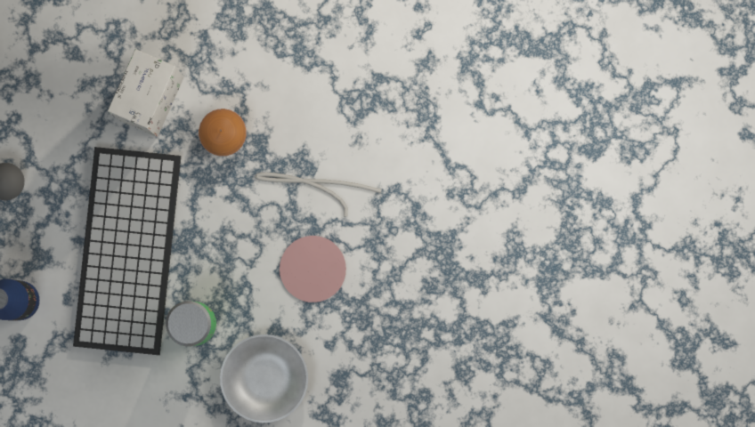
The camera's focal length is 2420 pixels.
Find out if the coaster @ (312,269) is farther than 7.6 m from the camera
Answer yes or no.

no

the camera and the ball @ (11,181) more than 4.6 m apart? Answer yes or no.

no

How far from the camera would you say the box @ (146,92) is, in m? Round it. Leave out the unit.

3.5

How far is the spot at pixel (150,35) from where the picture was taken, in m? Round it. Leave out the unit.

3.6

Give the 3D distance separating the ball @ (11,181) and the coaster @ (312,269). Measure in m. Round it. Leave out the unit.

0.5

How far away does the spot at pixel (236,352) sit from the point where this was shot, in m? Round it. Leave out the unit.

3.6

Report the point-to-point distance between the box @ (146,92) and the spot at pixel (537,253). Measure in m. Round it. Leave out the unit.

0.6

